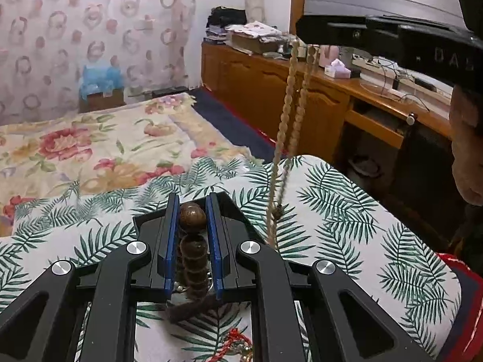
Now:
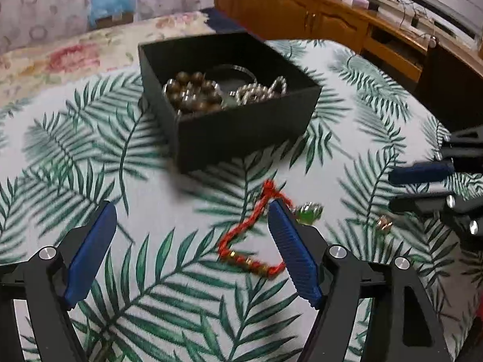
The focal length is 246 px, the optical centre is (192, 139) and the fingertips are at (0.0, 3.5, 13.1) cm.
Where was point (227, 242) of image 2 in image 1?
out of view
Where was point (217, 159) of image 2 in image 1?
[199, 310]
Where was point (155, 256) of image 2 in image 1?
out of view
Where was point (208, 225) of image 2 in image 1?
[192, 358]
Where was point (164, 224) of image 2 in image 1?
[163, 358]
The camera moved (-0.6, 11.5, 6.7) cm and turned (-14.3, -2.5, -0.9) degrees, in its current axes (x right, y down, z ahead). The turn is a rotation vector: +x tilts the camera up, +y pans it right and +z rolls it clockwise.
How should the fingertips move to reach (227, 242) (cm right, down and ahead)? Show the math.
Same point in image 1: out of view, so can't triangulate
Depth ≈ 14.6 cm
Right of the camera ≈ 2.2 cm
Down from the camera ≈ 6.6 cm
From the fingertips = (right, down, depth) − fingertips = (2.2, 6.6, 14.6) − (0.0, 3.5, 13.1) = (2.2, 3.1, 1.5) cm
Would the fingertips close on that exact spot? no
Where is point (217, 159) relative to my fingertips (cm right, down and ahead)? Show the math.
Same point in image 1: (199, 310)
Lens distortion: too large to triangulate
Depth ≈ 19.1 cm
Right of the camera = (x − centre x) × depth ÷ focal length = (217 − 192) × 19.1 ÷ 246 = 1.9 cm
Down from the camera = (y − centre y) × depth ÷ focal length = (159 − 139) × 19.1 ÷ 246 = 1.6 cm
From the fingertips = (right, down, depth) − fingertips = (1.9, 1.6, 19.1) − (0.0, 3.5, 13.1) = (1.9, -1.9, 6.0) cm
Would the fingertips close on that exact spot? no
